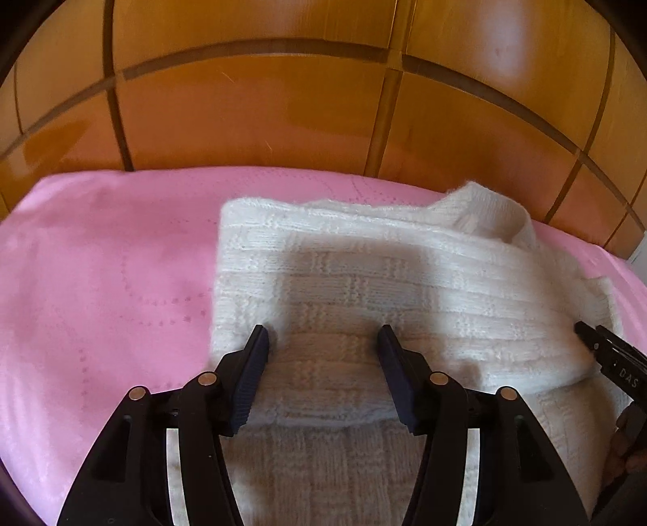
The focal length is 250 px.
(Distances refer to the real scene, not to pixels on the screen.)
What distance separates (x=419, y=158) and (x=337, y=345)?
28.2cm

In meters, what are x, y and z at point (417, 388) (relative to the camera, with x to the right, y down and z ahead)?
(0.032, 0.039, 0.073)

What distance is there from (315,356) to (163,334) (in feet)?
0.285

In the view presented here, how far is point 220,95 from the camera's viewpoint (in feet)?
0.745

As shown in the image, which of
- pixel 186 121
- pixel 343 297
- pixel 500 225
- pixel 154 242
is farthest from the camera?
pixel 186 121

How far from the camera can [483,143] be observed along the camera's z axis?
26.1 cm

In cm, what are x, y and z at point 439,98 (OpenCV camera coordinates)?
(14.3, -21.0, 22.5)

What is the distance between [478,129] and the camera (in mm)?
247

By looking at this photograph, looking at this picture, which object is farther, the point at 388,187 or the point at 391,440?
the point at 388,187

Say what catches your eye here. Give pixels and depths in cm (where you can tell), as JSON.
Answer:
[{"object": "white knit sweater", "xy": [404, 291], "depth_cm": 13.7}, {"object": "pink bedspread", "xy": [101, 283]}]

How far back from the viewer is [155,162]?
0.929ft

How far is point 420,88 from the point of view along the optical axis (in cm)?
22.0

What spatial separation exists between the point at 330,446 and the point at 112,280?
17.8 centimetres

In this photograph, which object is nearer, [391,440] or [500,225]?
[391,440]

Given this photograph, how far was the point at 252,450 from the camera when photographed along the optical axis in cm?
8.8

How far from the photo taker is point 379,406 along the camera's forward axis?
104 mm

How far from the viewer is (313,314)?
126mm

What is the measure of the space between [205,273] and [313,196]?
0.422ft
